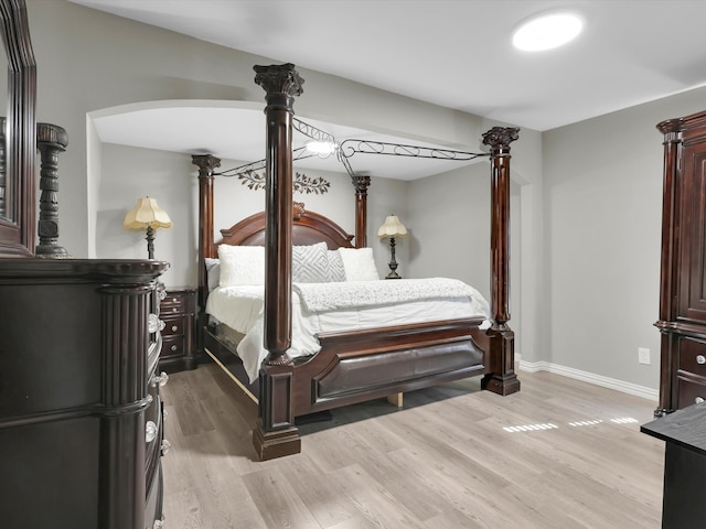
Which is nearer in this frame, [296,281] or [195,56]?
[195,56]

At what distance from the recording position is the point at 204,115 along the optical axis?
3.12m

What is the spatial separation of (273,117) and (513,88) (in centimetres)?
179

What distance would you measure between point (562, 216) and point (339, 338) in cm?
258

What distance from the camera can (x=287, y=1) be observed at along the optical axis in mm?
1859

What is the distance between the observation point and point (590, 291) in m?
3.54

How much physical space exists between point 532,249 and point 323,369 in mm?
2507

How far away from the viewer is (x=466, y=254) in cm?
480

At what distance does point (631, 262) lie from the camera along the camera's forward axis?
326 cm

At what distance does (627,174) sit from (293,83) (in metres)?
2.82

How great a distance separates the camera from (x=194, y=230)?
4.28 m

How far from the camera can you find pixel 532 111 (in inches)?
132

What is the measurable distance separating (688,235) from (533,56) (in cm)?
148

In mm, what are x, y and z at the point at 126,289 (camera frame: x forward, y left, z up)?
(699, 403, -44)

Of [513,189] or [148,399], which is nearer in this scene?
[148,399]

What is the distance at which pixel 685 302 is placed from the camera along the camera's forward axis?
2482 mm

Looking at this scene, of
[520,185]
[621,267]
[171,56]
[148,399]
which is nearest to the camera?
[148,399]

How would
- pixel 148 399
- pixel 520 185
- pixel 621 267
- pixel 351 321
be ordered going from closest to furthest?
pixel 148 399, pixel 351 321, pixel 621 267, pixel 520 185

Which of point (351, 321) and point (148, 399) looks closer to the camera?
point (148, 399)

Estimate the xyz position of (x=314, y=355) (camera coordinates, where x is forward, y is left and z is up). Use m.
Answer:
(2.52, 0.24, -0.58)

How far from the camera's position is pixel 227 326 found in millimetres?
3420

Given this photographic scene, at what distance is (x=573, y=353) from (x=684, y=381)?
1.23 m

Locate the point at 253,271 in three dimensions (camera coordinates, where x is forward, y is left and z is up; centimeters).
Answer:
(402, 102, -7)
